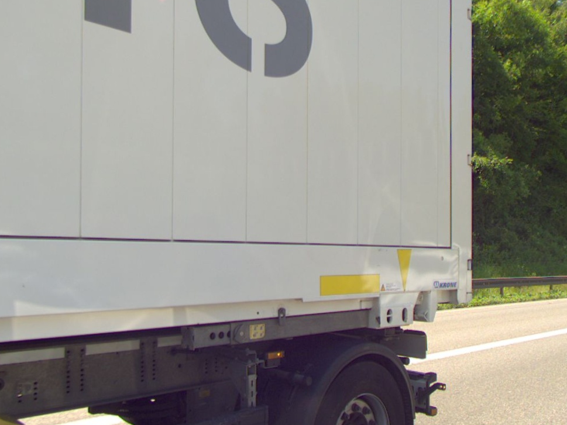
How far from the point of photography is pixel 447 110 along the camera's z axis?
3.92m

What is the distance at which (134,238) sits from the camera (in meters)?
2.28

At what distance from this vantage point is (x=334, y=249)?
3.10m

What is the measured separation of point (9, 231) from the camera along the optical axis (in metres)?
1.95

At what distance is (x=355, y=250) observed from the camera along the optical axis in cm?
324

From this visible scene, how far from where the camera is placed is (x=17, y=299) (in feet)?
6.40

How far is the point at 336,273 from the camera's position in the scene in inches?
122

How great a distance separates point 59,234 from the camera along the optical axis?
2.08m
